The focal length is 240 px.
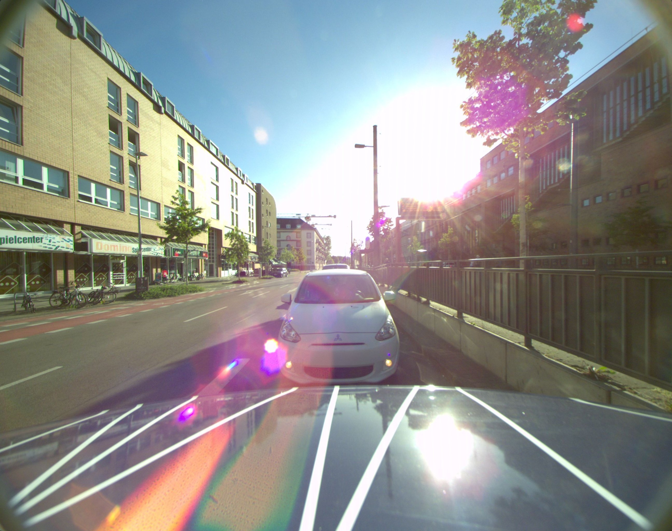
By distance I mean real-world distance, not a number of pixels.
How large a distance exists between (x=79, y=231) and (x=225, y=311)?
50.0 ft

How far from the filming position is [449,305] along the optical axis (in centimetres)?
422

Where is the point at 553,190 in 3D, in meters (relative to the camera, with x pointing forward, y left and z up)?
(31.92, -29.24, 10.45)

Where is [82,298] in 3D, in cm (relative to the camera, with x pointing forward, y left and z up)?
(1102, 1188, -139)

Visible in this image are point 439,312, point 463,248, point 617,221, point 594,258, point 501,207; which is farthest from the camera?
point 463,248

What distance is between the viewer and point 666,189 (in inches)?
759

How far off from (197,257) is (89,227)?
11.5m

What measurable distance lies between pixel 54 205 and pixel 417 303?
71.3 feet

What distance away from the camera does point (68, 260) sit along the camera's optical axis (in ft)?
51.9

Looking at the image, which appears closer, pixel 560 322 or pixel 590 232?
pixel 560 322

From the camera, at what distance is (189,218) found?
18.4 m

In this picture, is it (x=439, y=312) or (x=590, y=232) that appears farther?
(x=590, y=232)

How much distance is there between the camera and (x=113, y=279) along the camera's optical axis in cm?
1922

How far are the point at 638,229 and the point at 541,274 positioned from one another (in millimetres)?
27926

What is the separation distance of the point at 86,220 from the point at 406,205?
2140cm

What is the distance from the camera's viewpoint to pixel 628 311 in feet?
5.26

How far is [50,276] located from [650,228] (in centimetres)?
4359

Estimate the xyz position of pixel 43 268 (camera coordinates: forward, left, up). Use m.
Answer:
(14.63, 18.23, -0.01)

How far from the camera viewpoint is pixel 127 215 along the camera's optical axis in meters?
19.5

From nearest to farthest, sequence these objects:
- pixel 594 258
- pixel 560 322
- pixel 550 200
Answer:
pixel 560 322
pixel 594 258
pixel 550 200

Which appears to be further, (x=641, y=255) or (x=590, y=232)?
(x=590, y=232)

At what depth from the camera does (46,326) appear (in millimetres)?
7888

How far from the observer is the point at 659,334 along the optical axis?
1455mm
